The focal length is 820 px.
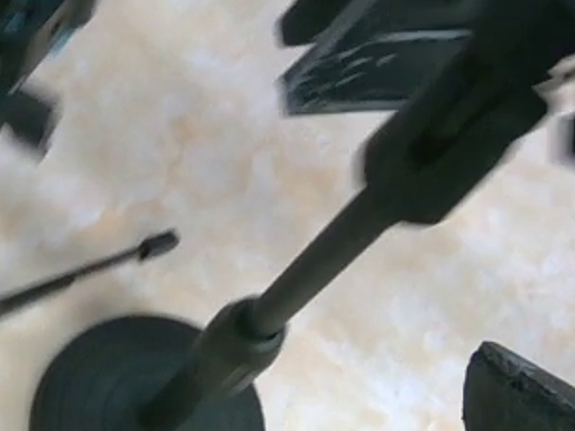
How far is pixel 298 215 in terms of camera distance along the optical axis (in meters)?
0.46

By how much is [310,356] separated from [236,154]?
12.1cm

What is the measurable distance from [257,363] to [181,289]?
16.3 cm

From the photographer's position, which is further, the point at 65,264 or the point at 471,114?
the point at 65,264

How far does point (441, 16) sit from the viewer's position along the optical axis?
0.26 metres

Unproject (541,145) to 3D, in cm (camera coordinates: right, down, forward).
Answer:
(16.7, -4.6, 56.2)

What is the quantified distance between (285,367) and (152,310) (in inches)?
2.92

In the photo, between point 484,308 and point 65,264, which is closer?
point 65,264

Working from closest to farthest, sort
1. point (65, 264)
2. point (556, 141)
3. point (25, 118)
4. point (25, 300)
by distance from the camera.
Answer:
point (25, 118)
point (25, 300)
point (65, 264)
point (556, 141)

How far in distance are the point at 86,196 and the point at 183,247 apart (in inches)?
2.23

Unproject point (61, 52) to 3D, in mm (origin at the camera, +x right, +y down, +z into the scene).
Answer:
(-126, -91, 453)

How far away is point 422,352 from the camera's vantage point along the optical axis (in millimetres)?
455

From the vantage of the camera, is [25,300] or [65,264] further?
[65,264]

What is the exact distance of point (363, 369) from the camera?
43.6 cm

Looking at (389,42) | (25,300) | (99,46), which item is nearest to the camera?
(389,42)

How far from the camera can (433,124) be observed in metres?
0.16

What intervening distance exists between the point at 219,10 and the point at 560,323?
0.919 feet

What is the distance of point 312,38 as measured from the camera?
36.6cm

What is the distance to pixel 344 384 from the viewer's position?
427mm

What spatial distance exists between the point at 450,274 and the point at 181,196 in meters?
0.16

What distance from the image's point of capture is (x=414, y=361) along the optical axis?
45.0 centimetres

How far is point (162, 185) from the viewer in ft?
1.44

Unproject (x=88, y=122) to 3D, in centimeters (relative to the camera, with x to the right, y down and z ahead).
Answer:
(-10.8, -5.0, 43.9)
